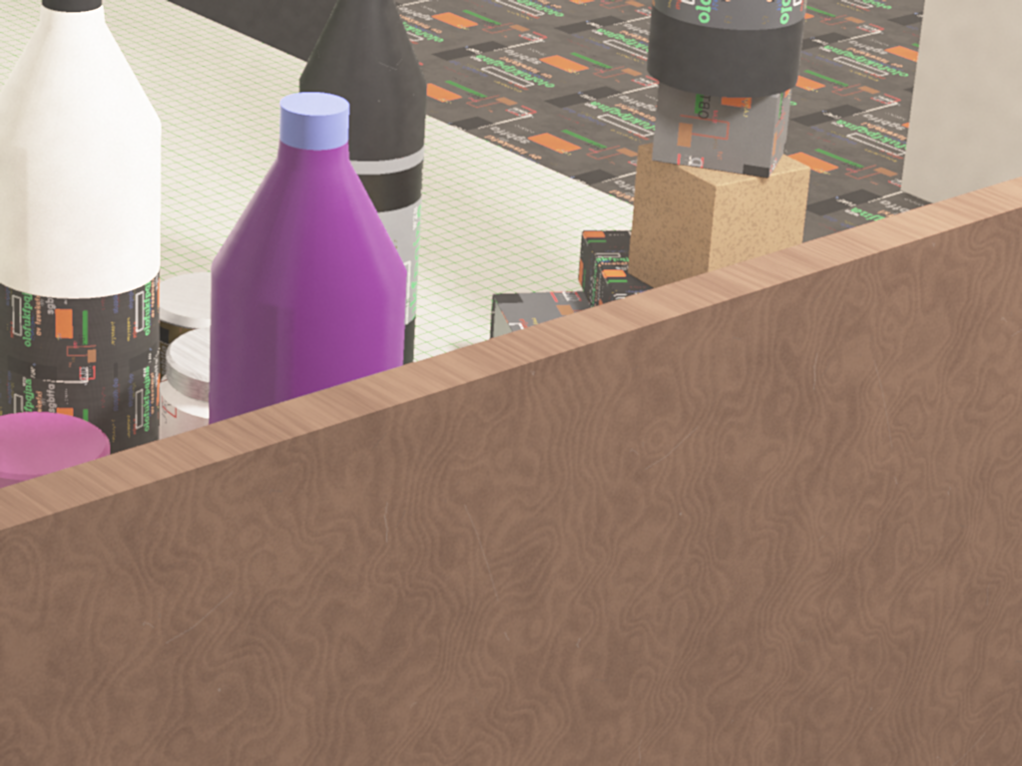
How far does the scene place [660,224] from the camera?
159.3 centimetres

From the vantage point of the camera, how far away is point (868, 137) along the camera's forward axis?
4.62m

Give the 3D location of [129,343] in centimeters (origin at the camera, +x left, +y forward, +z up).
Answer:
(19.6, 138.9, 2.0)

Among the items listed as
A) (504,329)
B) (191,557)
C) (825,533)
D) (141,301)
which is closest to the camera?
(191,557)

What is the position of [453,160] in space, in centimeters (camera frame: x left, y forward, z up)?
(4.3, 203.5, 16.8)

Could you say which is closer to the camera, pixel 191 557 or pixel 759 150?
pixel 191 557

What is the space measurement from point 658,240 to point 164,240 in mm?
415

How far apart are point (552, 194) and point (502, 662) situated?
1148mm

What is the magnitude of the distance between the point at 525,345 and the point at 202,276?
2.336ft

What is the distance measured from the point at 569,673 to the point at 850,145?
3.77 meters

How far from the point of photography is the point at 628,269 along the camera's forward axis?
1.63m

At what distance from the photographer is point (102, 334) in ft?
4.52

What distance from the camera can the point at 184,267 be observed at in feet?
5.95

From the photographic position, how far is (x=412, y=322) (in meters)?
1.66

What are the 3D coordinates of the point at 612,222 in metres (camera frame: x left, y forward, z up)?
(-0.072, 1.937, 0.115)

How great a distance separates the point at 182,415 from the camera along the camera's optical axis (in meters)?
1.34

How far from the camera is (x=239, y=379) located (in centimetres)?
120.0

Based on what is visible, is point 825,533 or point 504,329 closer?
point 825,533

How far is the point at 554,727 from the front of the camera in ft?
2.91

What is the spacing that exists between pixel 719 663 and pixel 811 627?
0.157 ft

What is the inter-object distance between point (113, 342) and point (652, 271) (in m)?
0.37

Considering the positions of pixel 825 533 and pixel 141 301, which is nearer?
pixel 825 533

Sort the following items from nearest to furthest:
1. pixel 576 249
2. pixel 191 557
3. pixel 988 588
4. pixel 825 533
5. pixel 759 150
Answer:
pixel 191 557
pixel 825 533
pixel 988 588
pixel 759 150
pixel 576 249
